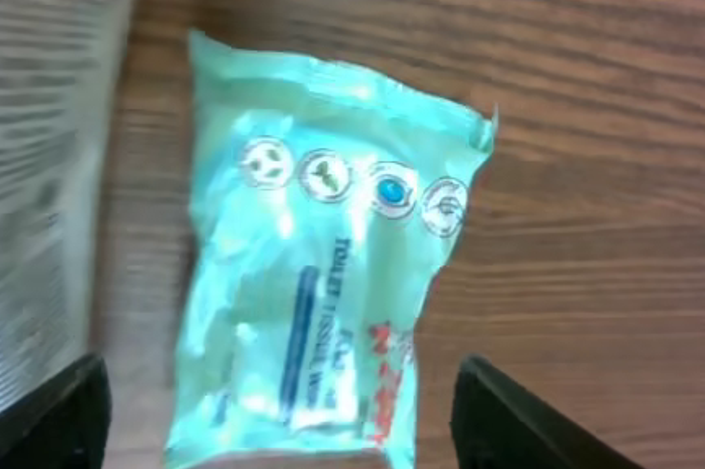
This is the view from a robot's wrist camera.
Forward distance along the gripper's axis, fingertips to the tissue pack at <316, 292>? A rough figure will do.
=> 4 centimetres.
